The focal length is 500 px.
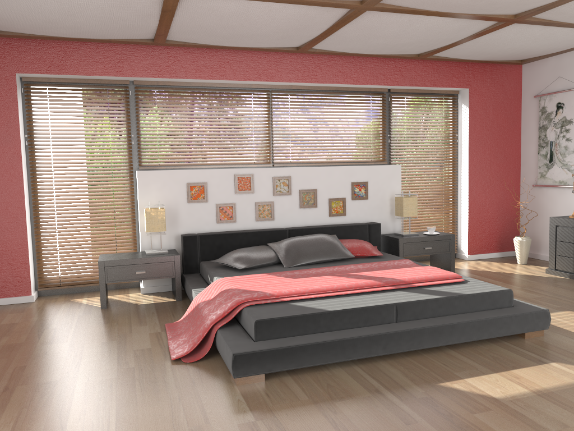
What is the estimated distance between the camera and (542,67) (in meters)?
5.95

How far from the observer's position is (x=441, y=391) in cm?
258

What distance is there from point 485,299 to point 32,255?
4.06 m

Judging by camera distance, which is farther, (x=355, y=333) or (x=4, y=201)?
(x=4, y=201)

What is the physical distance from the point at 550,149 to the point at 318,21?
350 centimetres

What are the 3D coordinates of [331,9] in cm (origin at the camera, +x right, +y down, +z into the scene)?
(34, -157, 380)

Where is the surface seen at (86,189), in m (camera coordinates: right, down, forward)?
(-1.99, -0.25, 4.92)

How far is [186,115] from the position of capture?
205 inches

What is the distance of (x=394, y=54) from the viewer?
5.30m

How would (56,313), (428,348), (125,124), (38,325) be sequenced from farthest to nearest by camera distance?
(125,124) → (56,313) → (38,325) → (428,348)

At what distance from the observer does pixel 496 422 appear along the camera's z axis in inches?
88.7

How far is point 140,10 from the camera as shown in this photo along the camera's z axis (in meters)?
3.65

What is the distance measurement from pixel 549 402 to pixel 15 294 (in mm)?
4391

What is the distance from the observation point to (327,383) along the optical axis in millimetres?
2719

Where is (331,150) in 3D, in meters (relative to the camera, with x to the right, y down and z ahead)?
(0.52, -0.75, 5.77)

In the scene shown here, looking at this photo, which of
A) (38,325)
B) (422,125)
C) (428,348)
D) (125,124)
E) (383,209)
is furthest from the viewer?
(422,125)

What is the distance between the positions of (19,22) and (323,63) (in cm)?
293

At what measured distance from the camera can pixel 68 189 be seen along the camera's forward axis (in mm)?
4848

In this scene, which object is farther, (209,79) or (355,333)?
(209,79)

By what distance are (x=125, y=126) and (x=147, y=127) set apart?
0.22m

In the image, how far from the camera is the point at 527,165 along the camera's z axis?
6.25 metres

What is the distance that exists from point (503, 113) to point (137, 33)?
4446 mm

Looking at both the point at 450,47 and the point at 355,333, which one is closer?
the point at 355,333
